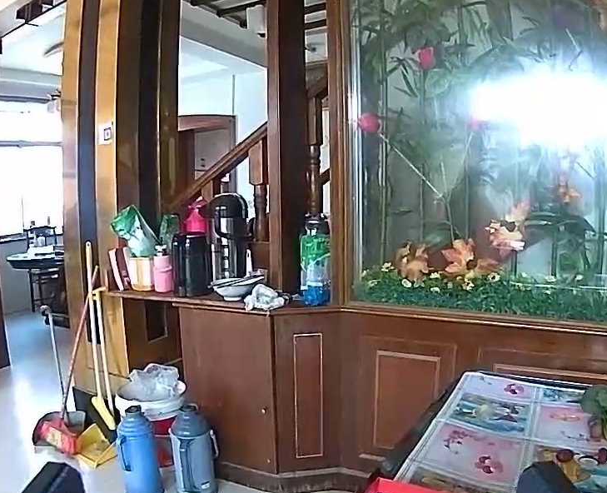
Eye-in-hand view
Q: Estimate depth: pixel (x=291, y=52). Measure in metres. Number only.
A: 1.87
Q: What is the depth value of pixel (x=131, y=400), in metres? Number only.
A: 1.95
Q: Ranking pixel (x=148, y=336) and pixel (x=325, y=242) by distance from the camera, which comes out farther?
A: pixel (x=148, y=336)
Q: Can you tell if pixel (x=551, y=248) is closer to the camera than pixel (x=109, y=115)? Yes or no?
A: Yes.
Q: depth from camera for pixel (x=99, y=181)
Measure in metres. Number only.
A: 2.14
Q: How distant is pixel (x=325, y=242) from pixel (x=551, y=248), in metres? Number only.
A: 0.77
